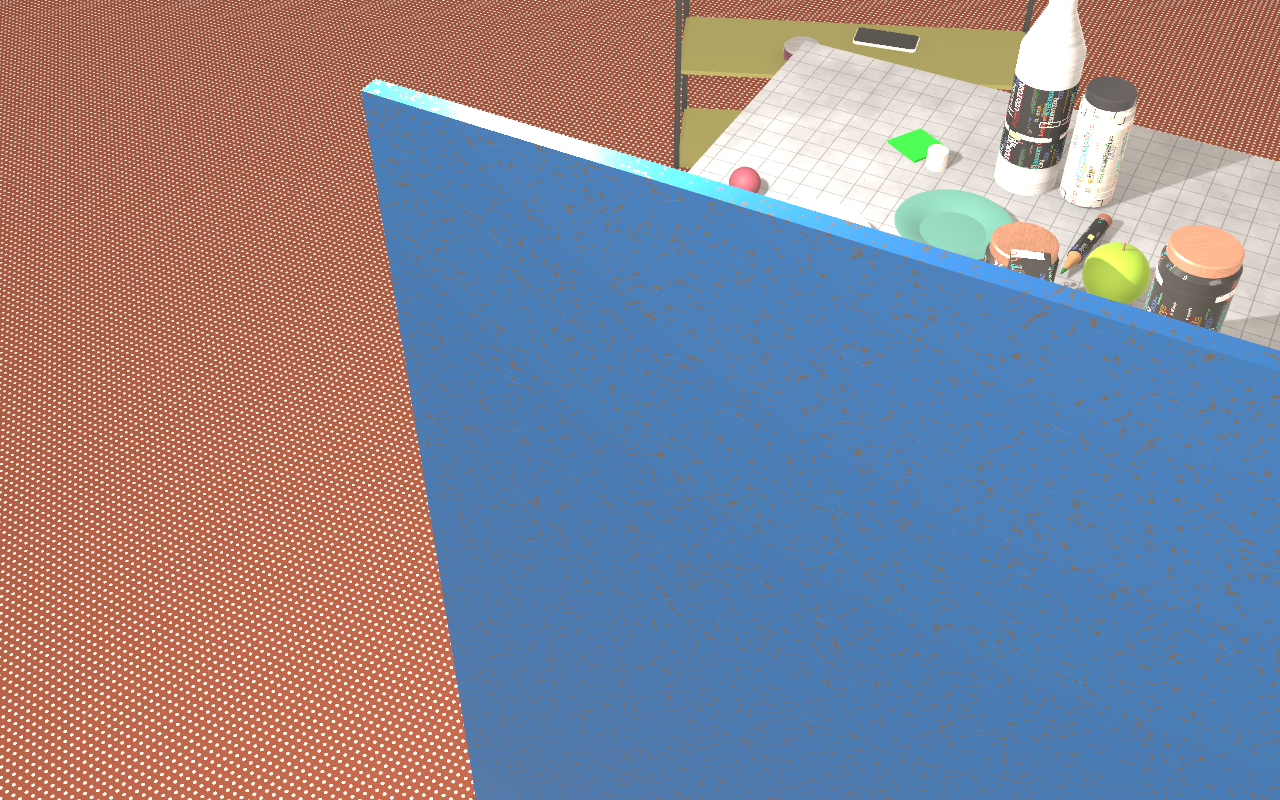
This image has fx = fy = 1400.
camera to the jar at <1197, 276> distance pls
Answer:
about 1.42 m
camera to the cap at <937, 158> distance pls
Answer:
about 1.78 m
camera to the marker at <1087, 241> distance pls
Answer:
about 1.66 m
